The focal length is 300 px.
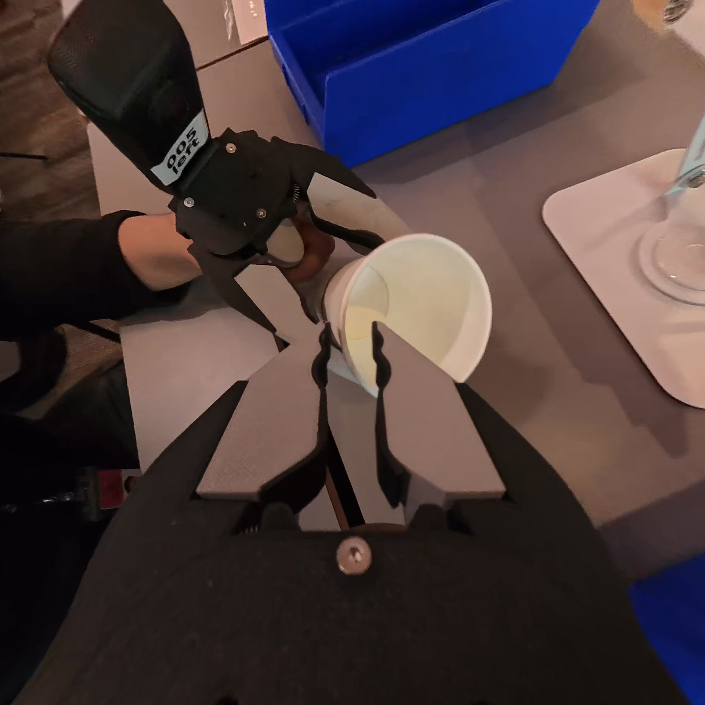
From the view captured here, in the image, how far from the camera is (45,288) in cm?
28.0

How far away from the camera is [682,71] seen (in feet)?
1.067

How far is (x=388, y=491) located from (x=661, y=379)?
28.6 cm

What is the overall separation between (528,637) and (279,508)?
4.4cm

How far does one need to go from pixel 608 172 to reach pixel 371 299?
309 mm

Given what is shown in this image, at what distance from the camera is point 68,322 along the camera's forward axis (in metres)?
0.315

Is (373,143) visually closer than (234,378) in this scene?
No

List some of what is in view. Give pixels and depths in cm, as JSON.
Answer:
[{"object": "black sleeve", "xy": [57, 267], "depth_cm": 27.3}]

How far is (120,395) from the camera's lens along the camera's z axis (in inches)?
18.85

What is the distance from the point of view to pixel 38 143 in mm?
1686

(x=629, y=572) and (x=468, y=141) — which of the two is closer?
(x=629, y=572)

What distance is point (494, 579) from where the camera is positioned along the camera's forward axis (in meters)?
0.047

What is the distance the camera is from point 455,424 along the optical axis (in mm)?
80

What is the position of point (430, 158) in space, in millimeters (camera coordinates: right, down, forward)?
(89, -220, 336)

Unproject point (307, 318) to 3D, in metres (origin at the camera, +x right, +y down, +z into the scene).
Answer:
(-0.027, -0.021, 0.179)

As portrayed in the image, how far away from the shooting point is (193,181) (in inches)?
6.89

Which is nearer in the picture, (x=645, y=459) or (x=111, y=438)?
(x=645, y=459)

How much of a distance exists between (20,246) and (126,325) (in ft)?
0.337
